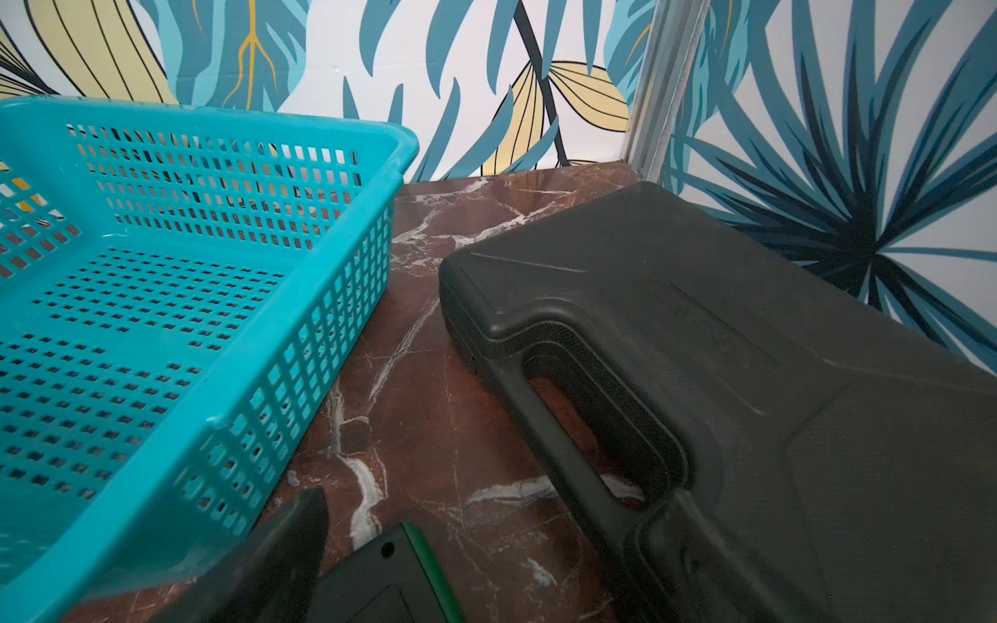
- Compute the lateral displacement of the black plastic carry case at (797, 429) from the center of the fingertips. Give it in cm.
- right 12.1 centimeters
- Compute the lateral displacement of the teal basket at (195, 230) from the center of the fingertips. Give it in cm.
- left 25.9 centimeters
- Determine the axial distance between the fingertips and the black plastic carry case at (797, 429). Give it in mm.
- about 42 millimeters
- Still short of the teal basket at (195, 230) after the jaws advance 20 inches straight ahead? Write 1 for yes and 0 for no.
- 0
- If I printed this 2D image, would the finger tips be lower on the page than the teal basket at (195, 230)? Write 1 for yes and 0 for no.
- 1
